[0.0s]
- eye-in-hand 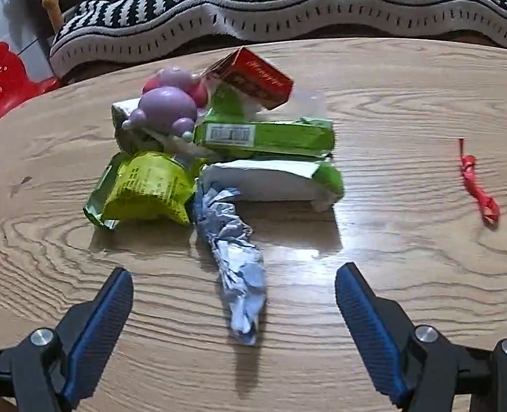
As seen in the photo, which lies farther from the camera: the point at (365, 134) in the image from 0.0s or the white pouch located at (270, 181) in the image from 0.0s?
The point at (365, 134) in the image from 0.0s.
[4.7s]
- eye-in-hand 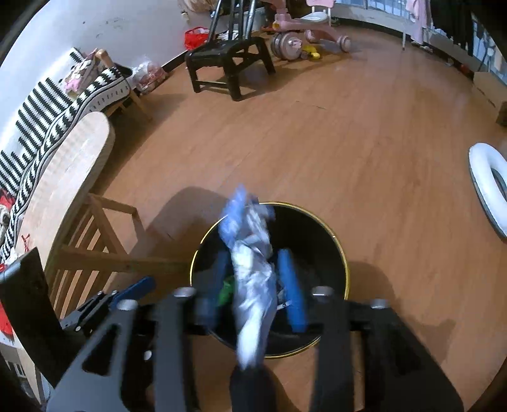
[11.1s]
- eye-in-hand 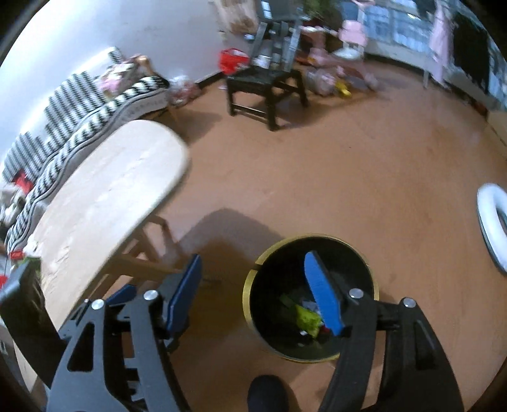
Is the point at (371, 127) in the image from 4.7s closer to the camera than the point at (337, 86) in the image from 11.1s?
Yes.
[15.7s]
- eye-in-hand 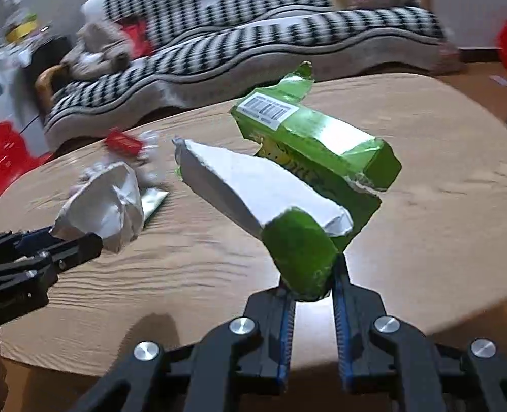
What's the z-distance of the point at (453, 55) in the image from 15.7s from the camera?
142.4 cm.
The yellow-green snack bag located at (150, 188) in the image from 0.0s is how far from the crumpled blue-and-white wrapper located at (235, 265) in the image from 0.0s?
9.4 cm.
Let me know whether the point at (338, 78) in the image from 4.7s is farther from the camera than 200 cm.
No.
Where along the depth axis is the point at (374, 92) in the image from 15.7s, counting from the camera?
51.2 cm.
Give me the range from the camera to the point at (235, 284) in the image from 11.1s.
60.1 cm.
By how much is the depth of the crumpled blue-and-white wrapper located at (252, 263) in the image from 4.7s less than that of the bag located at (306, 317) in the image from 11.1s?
31.9 cm.
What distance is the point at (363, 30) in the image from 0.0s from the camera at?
79.6 cm.
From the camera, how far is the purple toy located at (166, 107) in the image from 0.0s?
25.3 cm.
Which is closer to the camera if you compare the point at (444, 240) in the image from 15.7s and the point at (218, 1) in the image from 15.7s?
The point at (444, 240) in the image from 15.7s.
